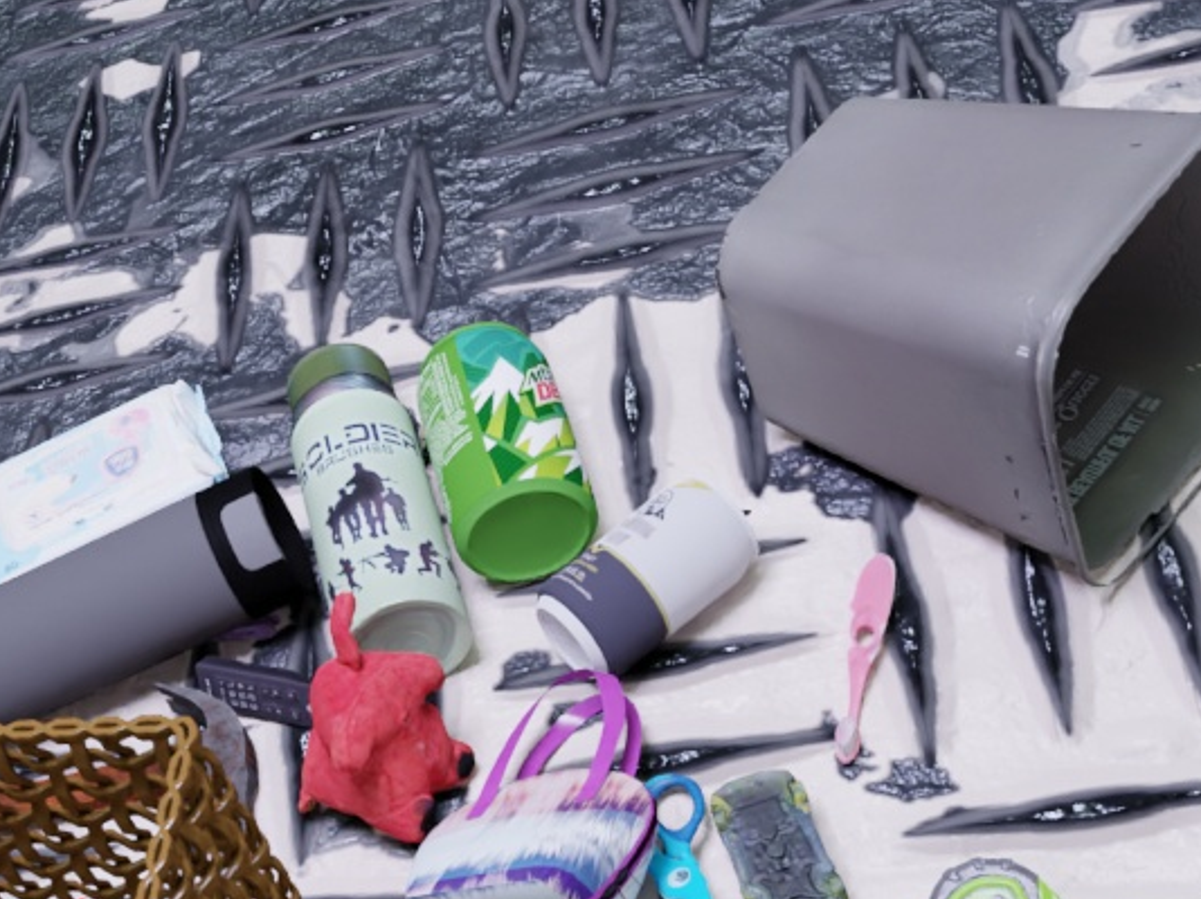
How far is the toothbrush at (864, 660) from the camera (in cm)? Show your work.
Edge pixels: (883, 554), (837, 763)
Actual span across the line of sight: about 11.2 cm
Span in pixels = sqrt((883 - 837)^2 + (763 - 554)^2) = 214 px
Focal length: about 2060 px
Distance from the camera = focal length * actual span / span in pixels = 2060 * 11.2 / 214 = 107.8 cm
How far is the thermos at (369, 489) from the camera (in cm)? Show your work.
Edge pixels: (360, 345), (446, 675)
Actual span across the line of sight: about 20.1 cm
Span in pixels = sqrt((446 - 360)^2 + (675 - 345)^2) = 341 px
Distance from the camera = focal length * actual span / span in pixels = 2060 * 20.1 / 341 = 121.4 cm
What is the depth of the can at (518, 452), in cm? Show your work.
Edge pixels: (464, 327), (541, 581)
Actual span across the line of sight: about 15.4 cm
Span in pixels = sqrt((541 - 464)^2 + (581 - 327)^2) = 265 px
Distance from the camera = focal length * actual span / span in pixels = 2060 * 15.4 / 265 = 119.7 cm
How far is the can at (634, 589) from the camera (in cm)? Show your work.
Edge pixels: (553, 653), (735, 506)
Actual span across the line of sight: about 12.7 cm
Span in pixels = sqrt((735 - 553)^2 + (653 - 506)^2) = 234 px
Distance from the camera = focal length * actual span / span in pixels = 2060 * 12.7 / 234 = 111.8 cm
